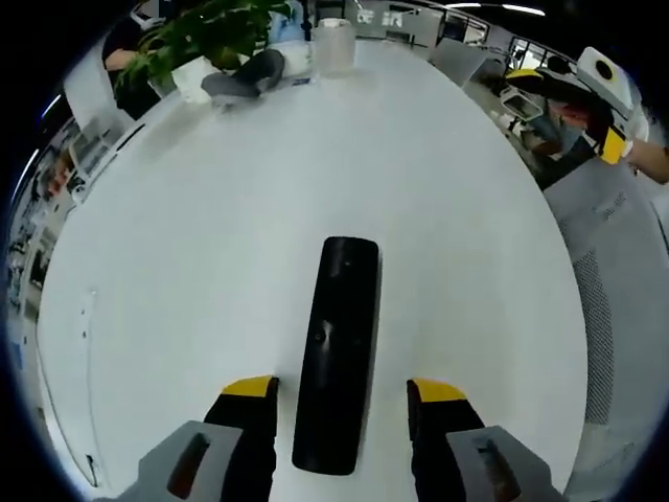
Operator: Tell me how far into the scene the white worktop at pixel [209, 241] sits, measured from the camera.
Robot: 16.4 centimeters
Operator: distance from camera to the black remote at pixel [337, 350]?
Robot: 11.3 centimeters
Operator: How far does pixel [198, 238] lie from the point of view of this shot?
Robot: 16.6 centimeters
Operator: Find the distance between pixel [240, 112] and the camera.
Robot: 26.5 centimeters
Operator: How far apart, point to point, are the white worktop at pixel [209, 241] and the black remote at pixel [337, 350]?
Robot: 14.2 centimeters
